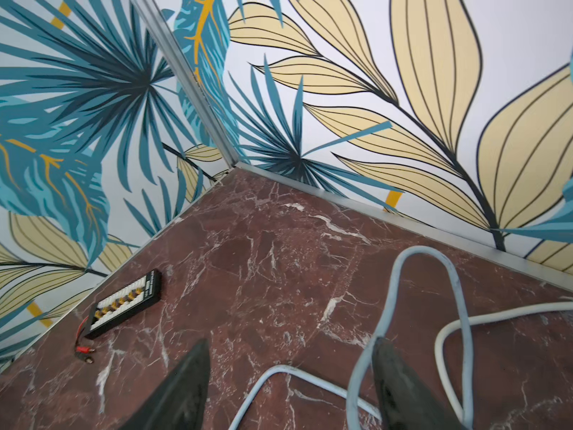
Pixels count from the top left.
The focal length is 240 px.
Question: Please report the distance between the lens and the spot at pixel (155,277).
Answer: 481 millimetres

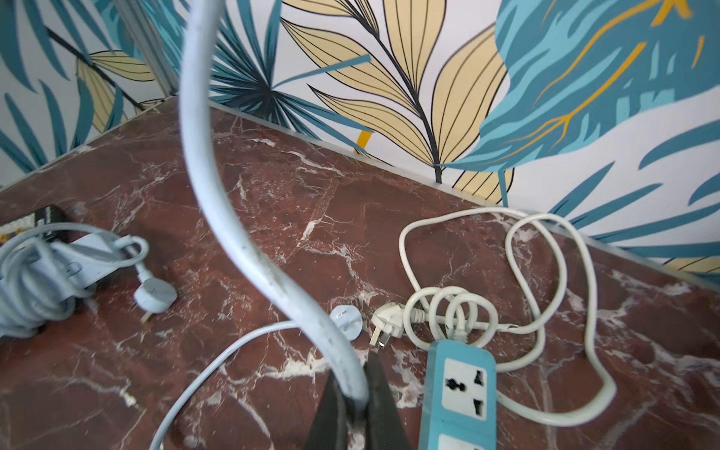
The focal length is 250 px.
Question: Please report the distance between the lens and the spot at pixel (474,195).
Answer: 430 millimetres

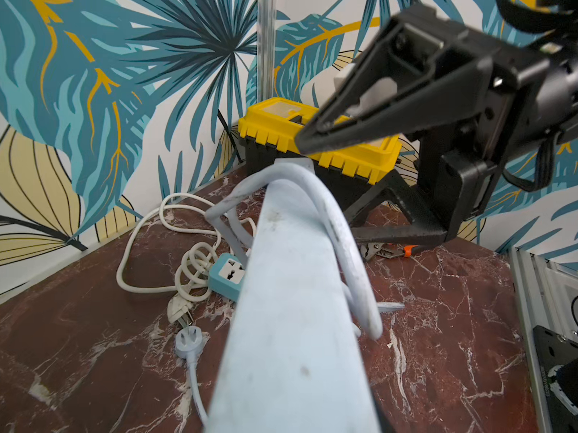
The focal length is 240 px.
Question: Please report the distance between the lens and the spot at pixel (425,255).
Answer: 524 millimetres

